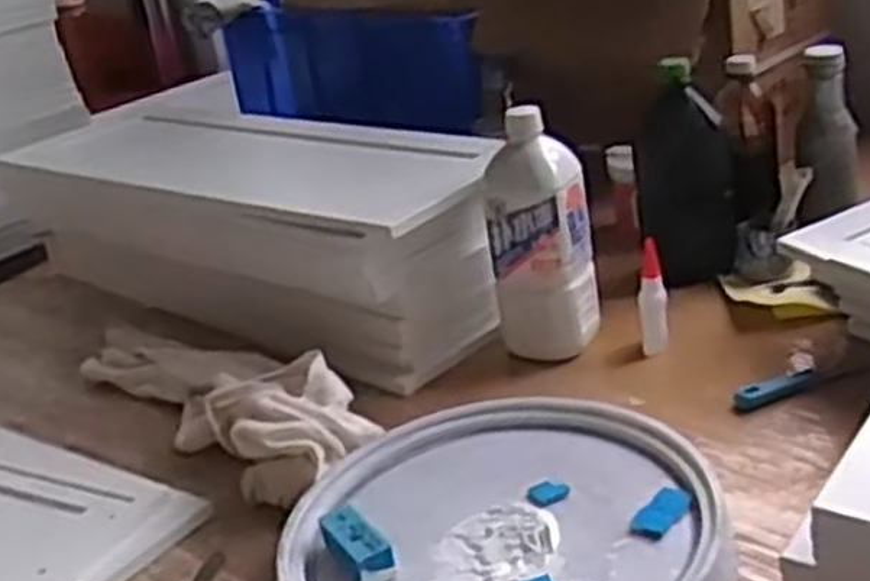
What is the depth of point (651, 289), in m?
1.00
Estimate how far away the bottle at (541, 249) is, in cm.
102.9
